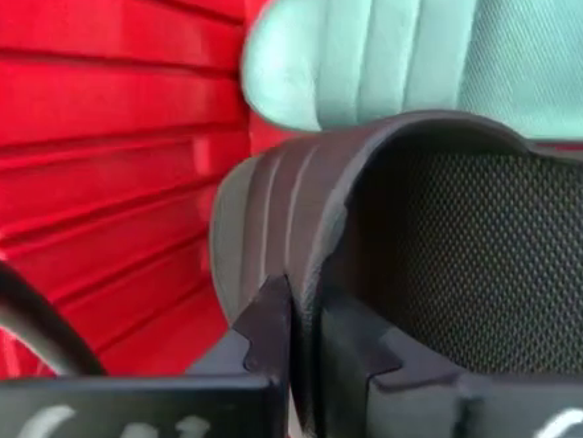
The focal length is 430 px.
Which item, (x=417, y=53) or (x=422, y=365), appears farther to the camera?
(x=417, y=53)

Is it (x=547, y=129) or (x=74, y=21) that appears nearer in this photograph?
(x=74, y=21)

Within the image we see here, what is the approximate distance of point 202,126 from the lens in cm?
25.1

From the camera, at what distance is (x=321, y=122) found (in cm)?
23.5

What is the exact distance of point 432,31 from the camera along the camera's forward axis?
0.627 ft

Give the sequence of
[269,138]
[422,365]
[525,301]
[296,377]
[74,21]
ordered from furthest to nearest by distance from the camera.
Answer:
[269,138], [74,21], [525,301], [296,377], [422,365]

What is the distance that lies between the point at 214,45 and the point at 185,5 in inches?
1.27

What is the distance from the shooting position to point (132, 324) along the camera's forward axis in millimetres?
210

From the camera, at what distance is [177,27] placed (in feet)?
0.726

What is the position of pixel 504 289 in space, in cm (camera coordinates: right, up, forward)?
(5.8, -1.9, 12.1)

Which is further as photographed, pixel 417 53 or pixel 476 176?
pixel 417 53

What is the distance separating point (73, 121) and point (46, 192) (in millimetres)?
31

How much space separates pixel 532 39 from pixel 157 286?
0.224 metres

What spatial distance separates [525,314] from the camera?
119 millimetres

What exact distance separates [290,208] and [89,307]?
12.4 cm

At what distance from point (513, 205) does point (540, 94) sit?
13.0 cm

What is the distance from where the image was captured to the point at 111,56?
181 mm

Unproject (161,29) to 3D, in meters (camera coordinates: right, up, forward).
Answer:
(-0.065, 0.095, 0.210)

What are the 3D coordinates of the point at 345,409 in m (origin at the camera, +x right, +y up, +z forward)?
(0.009, -0.031, 0.070)

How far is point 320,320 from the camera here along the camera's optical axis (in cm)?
8.3

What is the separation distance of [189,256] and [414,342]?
198 mm

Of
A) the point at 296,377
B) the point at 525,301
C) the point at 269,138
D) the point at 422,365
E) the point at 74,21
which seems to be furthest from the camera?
the point at 269,138

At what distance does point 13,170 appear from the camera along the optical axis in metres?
0.146
